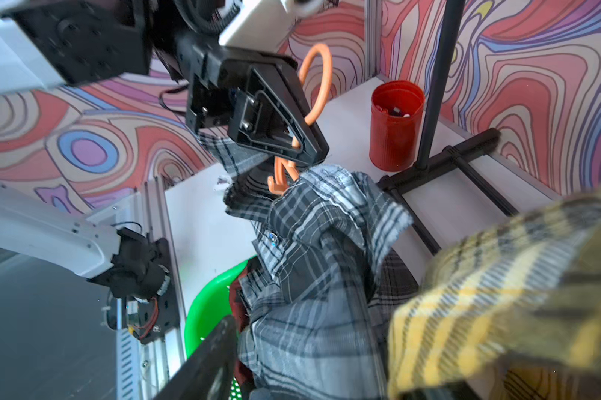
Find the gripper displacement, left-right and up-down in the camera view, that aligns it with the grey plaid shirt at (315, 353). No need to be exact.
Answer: left: 0 cm; down: 5 cm
